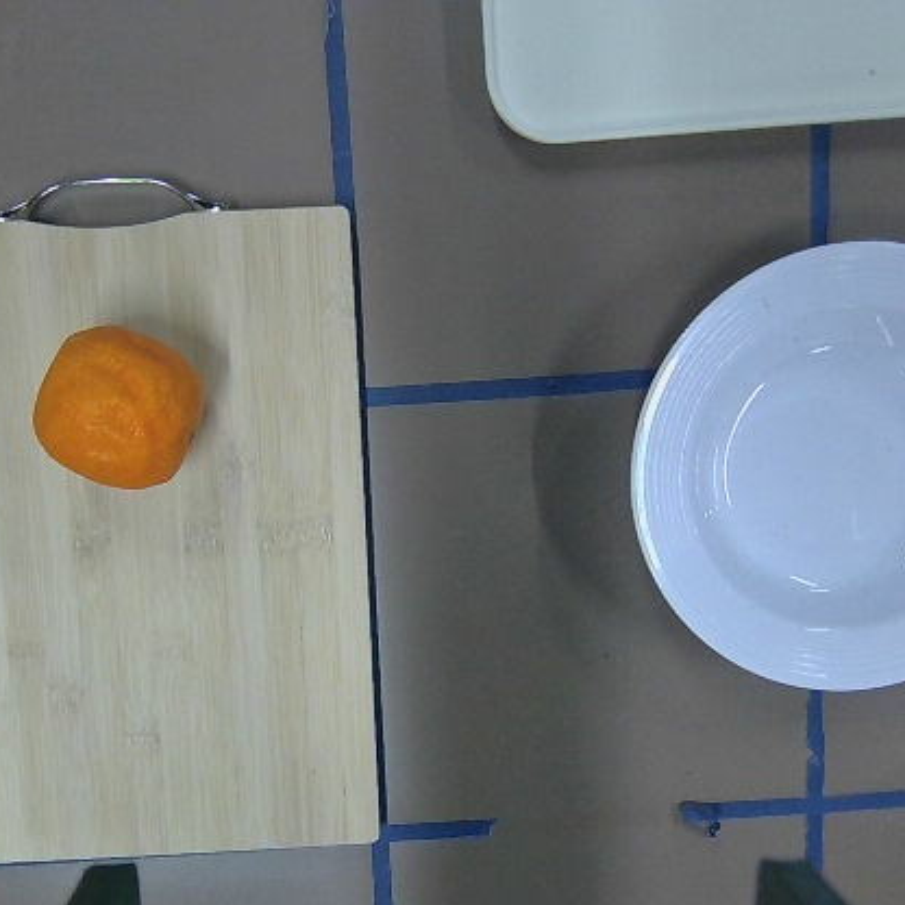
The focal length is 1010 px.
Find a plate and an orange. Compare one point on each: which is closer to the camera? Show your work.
Plate: at (840, 466), depth ≈ 52.5 cm
Orange: at (120, 403), depth ≈ 44.0 cm
Comparison: 44.0 < 52.5
Closer to the camera: orange
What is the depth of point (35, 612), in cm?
52.4
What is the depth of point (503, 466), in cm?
52.7
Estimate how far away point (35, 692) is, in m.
0.53
